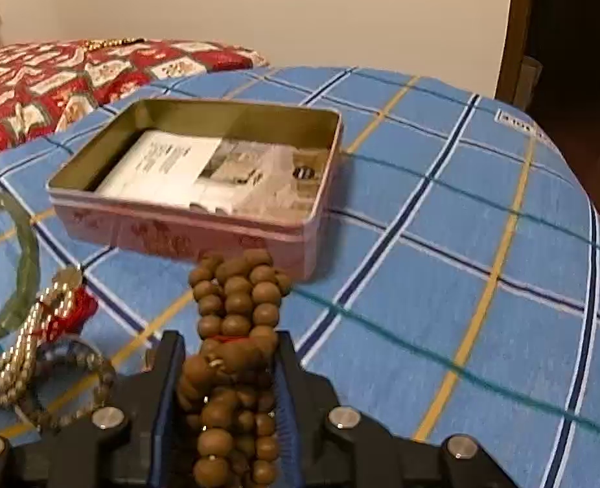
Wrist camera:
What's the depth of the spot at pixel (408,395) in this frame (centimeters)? 19.1 centimeters from the camera.
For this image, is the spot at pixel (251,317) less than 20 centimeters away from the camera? Yep
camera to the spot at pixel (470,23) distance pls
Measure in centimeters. Roughly 108.1 centimeters from the viewpoint.
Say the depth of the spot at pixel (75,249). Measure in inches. 10.2 inches or so.
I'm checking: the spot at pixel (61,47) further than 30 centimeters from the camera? Yep
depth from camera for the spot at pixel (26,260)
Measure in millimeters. The camera is 136 millimeters from the spot at pixel (26,260).
